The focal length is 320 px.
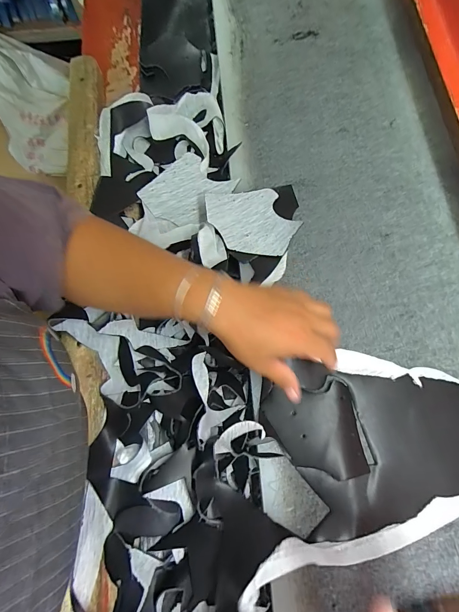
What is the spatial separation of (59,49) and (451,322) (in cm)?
151.2

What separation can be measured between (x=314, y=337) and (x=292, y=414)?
0.409ft

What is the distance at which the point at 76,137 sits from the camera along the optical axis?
1.501 feet

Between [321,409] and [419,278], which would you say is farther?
[419,278]

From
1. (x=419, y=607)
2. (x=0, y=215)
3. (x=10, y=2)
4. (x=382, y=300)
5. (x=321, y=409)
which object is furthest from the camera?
(x=10, y=2)

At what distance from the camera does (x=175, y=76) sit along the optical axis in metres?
0.551

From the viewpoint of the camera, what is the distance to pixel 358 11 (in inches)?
22.00

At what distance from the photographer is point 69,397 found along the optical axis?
266 mm

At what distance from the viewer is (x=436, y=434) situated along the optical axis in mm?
380

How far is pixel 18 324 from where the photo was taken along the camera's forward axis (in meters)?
0.246

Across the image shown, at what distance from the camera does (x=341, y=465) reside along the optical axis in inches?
14.42

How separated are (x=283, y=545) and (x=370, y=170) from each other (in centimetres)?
49.5

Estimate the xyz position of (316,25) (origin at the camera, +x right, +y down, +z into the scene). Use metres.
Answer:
(0.148, -0.481, 0.551)

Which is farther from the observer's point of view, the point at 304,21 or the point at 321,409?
the point at 304,21

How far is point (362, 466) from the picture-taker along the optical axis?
36.9 centimetres

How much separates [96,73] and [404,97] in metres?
0.489

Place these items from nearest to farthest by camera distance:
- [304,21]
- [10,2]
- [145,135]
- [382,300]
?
[382,300], [145,135], [304,21], [10,2]

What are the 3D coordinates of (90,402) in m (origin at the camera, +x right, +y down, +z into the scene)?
(-0.167, 0.117, 0.388)

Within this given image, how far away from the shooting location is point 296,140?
497 mm

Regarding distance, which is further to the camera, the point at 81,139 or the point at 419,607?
the point at 81,139

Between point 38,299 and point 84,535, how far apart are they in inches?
10.12

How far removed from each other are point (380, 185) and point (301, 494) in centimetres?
43.2

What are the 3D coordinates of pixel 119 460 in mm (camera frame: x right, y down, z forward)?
(-133, 187, 389)
